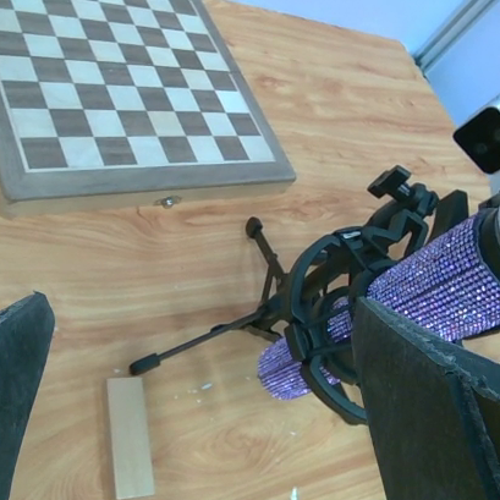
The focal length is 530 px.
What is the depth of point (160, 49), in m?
0.54
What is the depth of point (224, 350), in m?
0.42
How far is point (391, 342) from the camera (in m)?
0.12
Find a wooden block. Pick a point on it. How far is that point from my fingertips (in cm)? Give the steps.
Where the fingertips would meet: at (198, 309), depth: about 14.9 cm
Wooden block: at (127, 412), depth: about 34.7 cm
Forward = object depth - fingertip depth = 34.7 - 14.9 = 19.8 cm
Right of the fingertips: about -4.9 cm
Down from the fingertips: about 9.1 cm
Straight-line distance = sqrt(forward^2 + right^2 + down^2) = sqrt(19.8^2 + (-4.9)^2 + 9.1^2) = 22.3 cm
